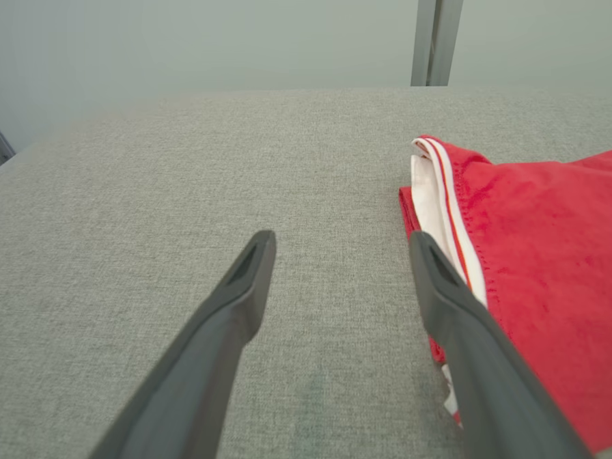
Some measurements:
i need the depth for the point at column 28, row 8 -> Approximately 0.628 meters.
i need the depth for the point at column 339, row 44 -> Approximately 0.627 meters.
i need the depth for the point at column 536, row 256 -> Approximately 0.150 meters.
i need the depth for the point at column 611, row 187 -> Approximately 0.160 meters.
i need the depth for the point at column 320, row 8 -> Approximately 0.590 meters.
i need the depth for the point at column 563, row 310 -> Approximately 0.130 meters.
